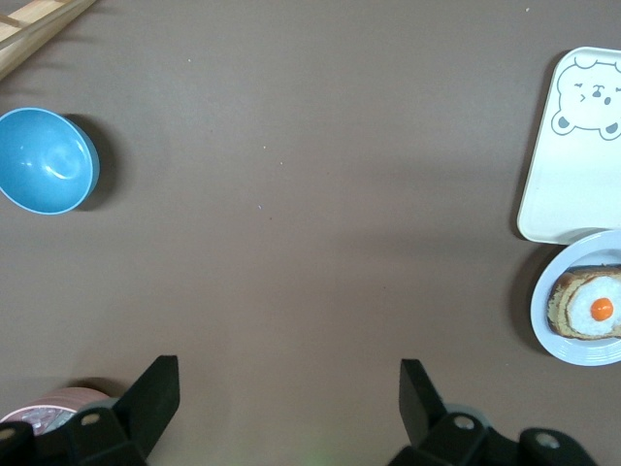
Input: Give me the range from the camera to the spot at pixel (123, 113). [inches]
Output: 20.3 inches
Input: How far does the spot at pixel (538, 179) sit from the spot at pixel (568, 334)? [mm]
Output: 236 millimeters
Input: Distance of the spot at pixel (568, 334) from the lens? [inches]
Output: 21.9 inches
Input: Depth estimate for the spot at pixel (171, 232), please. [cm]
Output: 55.9 centimeters
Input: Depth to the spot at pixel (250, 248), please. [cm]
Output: 56.6 centimeters
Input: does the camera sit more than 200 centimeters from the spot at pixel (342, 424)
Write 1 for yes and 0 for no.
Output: 0
